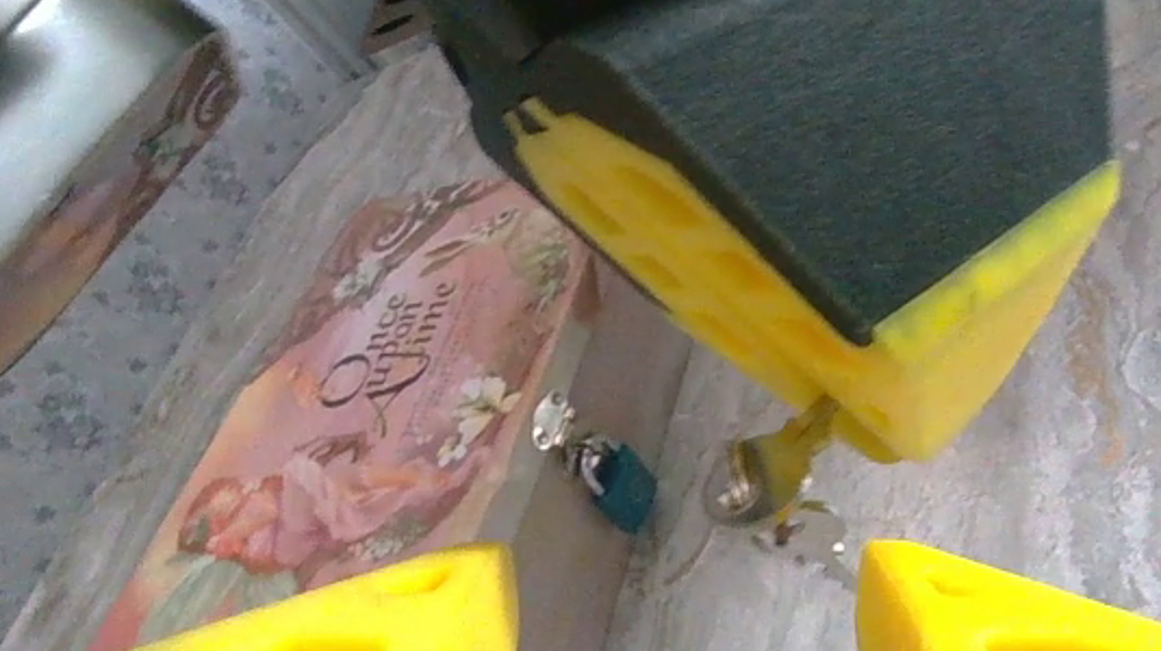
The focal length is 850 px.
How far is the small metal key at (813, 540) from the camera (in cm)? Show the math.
Real size ≈ 2.2 cm
Edges: (803, 563), (829, 508)
Size in the image = √((829 - 803)² + (563 - 508)²) = 61 px
Distance = focal length · real size / size in the image = 850 · 2.2 / 61 = 30.7 cm
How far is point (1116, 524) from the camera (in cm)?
26.1
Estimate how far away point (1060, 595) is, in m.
0.076
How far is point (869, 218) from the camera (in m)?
0.075
